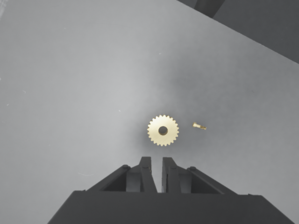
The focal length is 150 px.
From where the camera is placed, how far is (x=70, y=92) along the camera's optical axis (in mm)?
277

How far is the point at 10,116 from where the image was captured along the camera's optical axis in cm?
28.5

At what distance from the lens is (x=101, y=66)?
27.1 cm

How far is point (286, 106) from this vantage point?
265mm

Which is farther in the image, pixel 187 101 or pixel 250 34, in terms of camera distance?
pixel 250 34

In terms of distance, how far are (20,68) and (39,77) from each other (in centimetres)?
3.8

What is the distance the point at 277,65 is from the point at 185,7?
18.4cm

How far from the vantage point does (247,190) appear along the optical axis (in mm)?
280

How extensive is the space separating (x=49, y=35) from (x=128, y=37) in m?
0.14

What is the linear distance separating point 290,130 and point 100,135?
0.34 m

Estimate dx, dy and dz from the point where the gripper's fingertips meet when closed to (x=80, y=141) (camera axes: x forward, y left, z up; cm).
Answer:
(14.0, 13.5, -0.1)

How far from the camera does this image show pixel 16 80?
0.913ft

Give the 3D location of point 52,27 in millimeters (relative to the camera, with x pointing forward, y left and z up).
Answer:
(268, 170, 148)

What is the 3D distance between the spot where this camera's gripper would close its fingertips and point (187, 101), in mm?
158

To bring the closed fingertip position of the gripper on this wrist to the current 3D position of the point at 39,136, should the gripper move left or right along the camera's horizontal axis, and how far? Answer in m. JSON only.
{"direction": "left", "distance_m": 0.212}

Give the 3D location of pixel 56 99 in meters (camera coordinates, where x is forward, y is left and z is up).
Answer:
(0.279, 0.170, 0.023)

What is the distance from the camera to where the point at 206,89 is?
0.877 feet

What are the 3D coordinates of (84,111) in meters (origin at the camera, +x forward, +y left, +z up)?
(0.279, 0.119, 0.001)

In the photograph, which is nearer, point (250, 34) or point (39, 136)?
point (39, 136)

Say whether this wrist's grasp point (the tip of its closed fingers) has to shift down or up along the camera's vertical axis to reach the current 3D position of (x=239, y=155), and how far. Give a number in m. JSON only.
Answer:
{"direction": "down", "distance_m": 0.027}

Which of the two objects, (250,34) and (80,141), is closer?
(80,141)

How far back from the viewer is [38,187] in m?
0.29

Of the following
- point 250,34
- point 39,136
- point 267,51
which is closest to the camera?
point 267,51

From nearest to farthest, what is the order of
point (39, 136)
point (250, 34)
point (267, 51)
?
point (267, 51) → point (39, 136) → point (250, 34)

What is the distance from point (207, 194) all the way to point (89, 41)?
11.38 inches

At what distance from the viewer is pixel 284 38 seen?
108.6 centimetres

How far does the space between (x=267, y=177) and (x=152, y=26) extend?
33.6 centimetres
